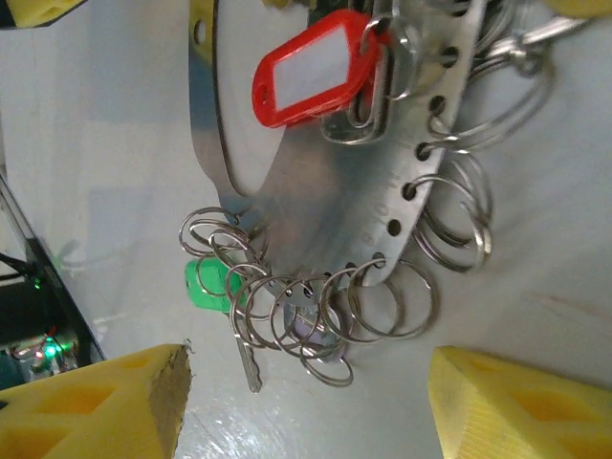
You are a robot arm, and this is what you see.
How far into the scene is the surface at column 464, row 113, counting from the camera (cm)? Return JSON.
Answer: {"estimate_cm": 8.1}
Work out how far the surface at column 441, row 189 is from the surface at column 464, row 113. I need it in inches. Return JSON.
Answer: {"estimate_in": 0.7}
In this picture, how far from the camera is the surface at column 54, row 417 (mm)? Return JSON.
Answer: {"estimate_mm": 60}
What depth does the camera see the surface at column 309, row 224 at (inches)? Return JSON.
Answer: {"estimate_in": 4.6}
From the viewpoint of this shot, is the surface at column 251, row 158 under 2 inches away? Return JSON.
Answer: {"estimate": false}
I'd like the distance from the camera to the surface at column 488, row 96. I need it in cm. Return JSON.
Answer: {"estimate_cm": 7.8}
